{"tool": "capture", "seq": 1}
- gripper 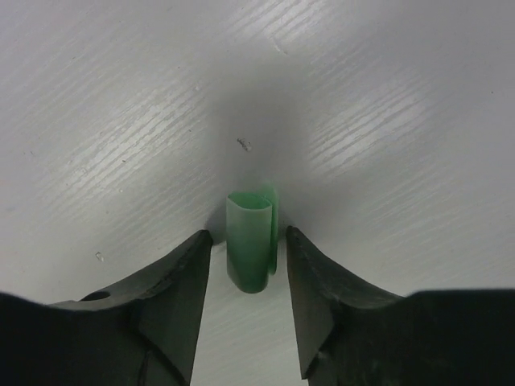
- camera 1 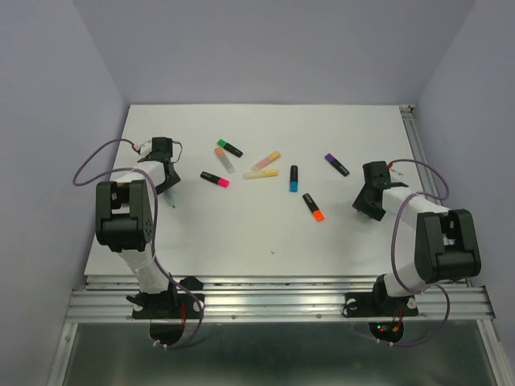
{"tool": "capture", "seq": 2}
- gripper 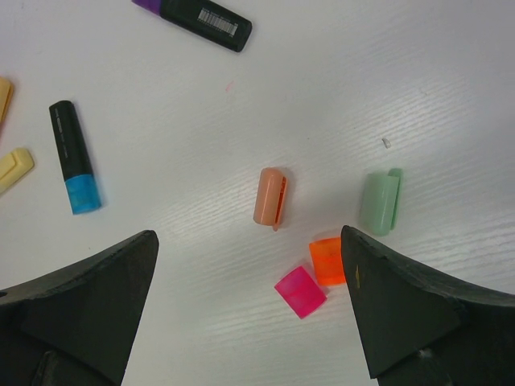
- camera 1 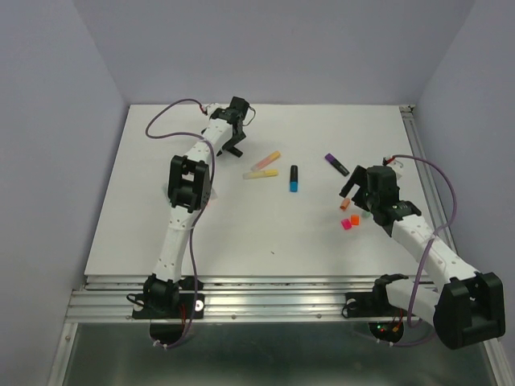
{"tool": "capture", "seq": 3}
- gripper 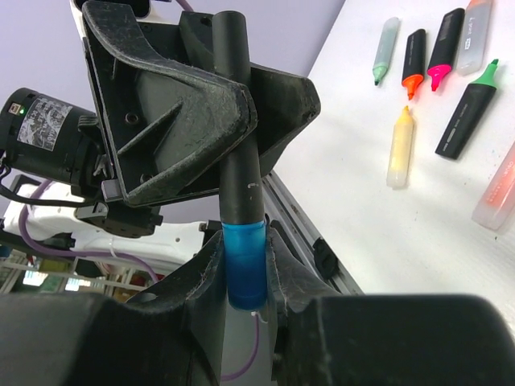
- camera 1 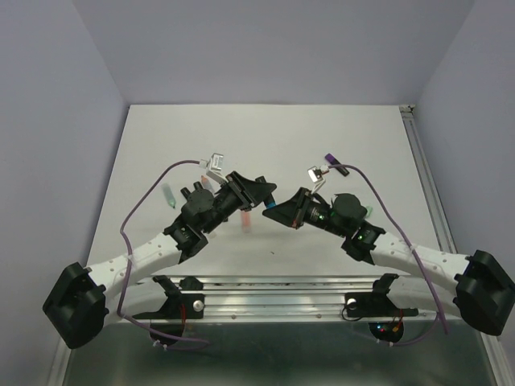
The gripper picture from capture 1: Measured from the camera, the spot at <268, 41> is 11.9 cm away.
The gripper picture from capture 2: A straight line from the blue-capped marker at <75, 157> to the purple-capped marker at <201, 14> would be 16.6 cm long.
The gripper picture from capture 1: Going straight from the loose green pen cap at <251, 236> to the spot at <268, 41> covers 7.6 cm.
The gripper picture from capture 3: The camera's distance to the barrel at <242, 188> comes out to 11.4 cm.
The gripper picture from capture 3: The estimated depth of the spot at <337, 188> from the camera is 46.9 cm.
